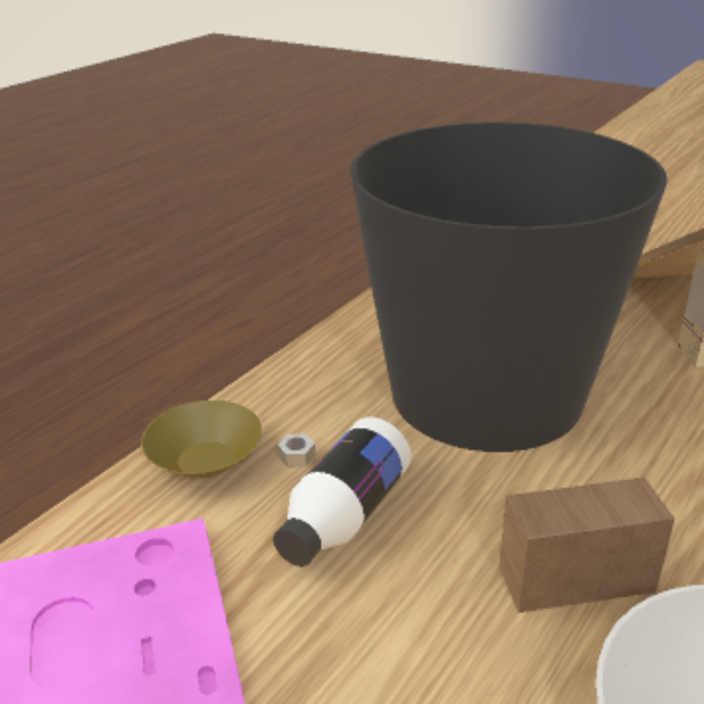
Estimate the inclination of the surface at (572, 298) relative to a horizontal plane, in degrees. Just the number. 81
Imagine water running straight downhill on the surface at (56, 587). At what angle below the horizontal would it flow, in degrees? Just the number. 1
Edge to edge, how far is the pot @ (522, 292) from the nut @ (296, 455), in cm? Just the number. 8.4
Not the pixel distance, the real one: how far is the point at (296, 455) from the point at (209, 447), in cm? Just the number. 7.6
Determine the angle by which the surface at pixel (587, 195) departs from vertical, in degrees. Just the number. 9
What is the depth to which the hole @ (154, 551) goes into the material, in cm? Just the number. 0.7
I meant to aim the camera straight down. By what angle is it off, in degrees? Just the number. 58
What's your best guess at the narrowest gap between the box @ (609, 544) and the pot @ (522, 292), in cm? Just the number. 10.5
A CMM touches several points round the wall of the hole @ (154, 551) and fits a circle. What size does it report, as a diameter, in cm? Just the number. 2.6
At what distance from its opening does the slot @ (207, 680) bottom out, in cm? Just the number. 0.5
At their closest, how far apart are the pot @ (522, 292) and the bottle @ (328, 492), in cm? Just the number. 5.0
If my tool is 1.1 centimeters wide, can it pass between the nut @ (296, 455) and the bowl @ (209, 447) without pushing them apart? yes
